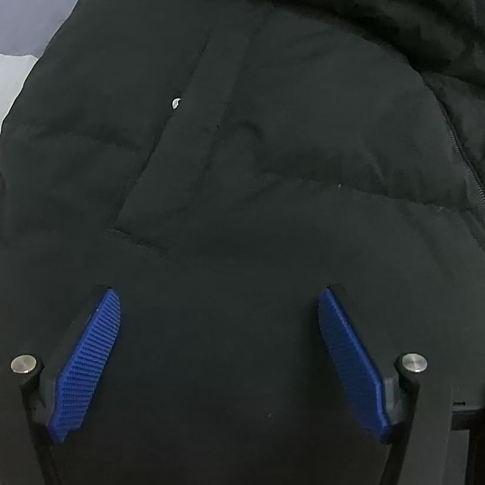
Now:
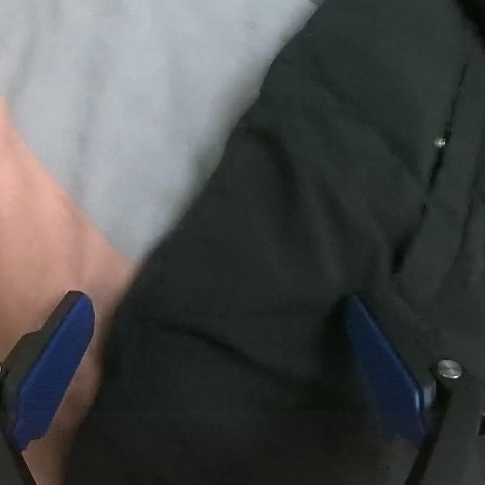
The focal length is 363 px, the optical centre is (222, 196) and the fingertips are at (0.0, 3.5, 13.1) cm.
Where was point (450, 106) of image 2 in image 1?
[185, 72]
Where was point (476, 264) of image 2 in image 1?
[237, 185]
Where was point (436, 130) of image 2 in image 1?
[164, 99]
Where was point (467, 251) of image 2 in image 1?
[214, 178]
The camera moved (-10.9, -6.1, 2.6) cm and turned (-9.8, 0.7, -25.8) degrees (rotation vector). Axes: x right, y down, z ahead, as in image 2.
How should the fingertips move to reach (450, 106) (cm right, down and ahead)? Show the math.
In image 1: (185, 72)
Lens distortion: too large to triangulate
Estimated depth: about 16.5 cm
Right of the camera: about 12.4 cm
Down from the camera: about -4.9 cm
Offset = (right, down, depth) - fingertips = (12.4, -4.9, 16.5) - (0.0, 3.5, 13.1) = (12.4, -8.4, 3.4) cm
Between the fingers? no
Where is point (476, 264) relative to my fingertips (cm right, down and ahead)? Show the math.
In image 1: (237, 185)
Lens distortion: too large to triangulate
Estimated depth: about 14.3 cm
Right of the camera: about 12.4 cm
Down from the camera: about 3.3 cm
Offset = (right, down, depth) - fingertips = (12.4, 3.3, 14.3) - (0.0, 3.5, 13.1) = (12.4, -0.2, 1.2) cm
Between the fingers? no
